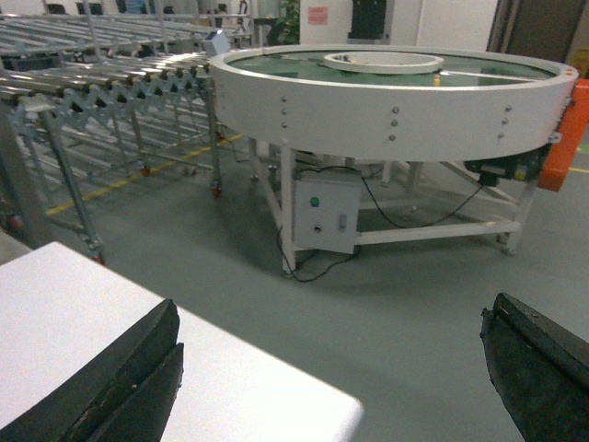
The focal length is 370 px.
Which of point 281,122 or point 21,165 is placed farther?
point 281,122

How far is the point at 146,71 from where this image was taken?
184.2cm

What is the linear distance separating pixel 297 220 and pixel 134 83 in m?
1.017

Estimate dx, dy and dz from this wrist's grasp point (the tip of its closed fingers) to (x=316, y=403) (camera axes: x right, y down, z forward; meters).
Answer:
(0.003, 0.129, 0.222)

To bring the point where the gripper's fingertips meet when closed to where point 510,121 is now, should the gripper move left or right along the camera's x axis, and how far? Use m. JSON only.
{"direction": "right", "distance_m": 0.712}

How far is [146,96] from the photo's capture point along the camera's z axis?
180.7 centimetres

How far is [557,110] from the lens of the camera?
142.3 cm

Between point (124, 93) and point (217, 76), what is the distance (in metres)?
0.472

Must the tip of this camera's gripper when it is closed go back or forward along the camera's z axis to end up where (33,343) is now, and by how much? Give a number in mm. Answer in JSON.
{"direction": "forward", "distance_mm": 288}

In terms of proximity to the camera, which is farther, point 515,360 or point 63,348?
point 63,348

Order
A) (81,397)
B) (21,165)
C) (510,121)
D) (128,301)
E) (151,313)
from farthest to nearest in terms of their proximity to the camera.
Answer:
(510,121)
(21,165)
(128,301)
(151,313)
(81,397)

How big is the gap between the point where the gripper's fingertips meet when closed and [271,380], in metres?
0.271

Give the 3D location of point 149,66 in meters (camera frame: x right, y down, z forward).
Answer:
(-0.814, -0.870, 1.965)

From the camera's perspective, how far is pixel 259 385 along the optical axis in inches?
13.31

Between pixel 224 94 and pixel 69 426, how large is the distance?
163.1 cm

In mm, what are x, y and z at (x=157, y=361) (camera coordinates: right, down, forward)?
(-34, 31, 88)

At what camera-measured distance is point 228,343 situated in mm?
379

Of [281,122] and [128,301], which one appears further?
[281,122]

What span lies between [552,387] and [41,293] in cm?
53.1

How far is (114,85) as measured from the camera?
163.5 cm

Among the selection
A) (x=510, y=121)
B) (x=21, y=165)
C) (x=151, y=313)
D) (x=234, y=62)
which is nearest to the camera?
(x=151, y=313)

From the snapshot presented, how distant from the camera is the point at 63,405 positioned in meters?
0.068

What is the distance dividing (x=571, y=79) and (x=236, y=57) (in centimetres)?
152.4

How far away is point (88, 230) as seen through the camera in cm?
164.7

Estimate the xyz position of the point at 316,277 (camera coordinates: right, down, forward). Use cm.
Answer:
(6.2, 22.0, 171.7)

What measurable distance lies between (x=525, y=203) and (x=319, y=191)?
1034 millimetres

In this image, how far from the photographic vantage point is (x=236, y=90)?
1.452 meters
